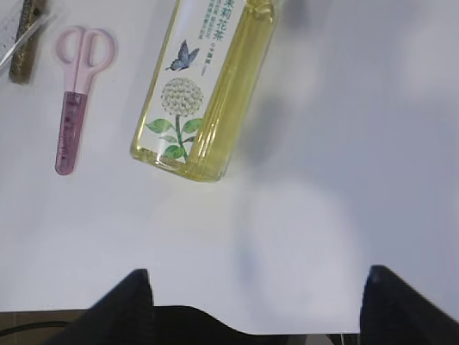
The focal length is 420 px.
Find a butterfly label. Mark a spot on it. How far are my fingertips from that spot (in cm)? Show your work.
Where the fingertips would meet: at (254, 279), depth: about 12.1 cm
Butterfly label: at (195, 51), depth: about 27.1 cm
Ahead = object depth - fingertip depth = 27.1 - 12.1 = 15.0 cm
Right of the fingertips: about -4.0 cm
Down from the fingertips: about -11.5 cm
Distance = sqrt(ahead^2 + right^2 + down^2) = sqrt(15.0^2 + (-4.0)^2 + (-11.5)^2) = 19.3 cm
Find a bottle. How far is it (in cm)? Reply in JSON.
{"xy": [216, 42], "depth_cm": 26.9}
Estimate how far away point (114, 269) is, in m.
0.351
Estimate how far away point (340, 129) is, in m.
0.313
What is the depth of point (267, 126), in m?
0.324
